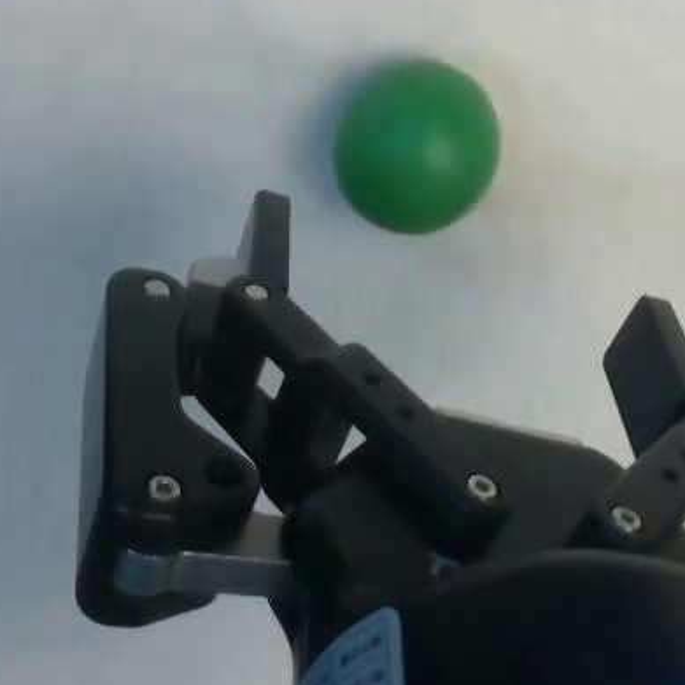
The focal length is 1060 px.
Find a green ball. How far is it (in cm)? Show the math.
Location: (419, 128)
Edge pixels: (378, 225), (456, 70)
Size in the image = sqrt((456 - 378)^2 + (225 - 70)^2) = 174 px
Real size ≈ 4.3 cm
Depth = focal length * real size / size in the image = 1060 * 4.3 / 174 = 26.2 cm
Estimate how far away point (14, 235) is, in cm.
32.2
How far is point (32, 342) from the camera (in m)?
0.345
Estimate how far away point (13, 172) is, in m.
0.310
